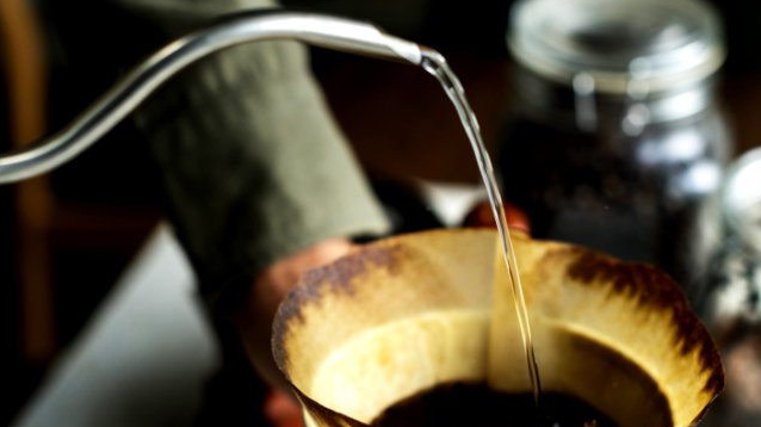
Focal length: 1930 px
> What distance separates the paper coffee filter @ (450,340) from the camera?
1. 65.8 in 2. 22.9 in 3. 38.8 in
2
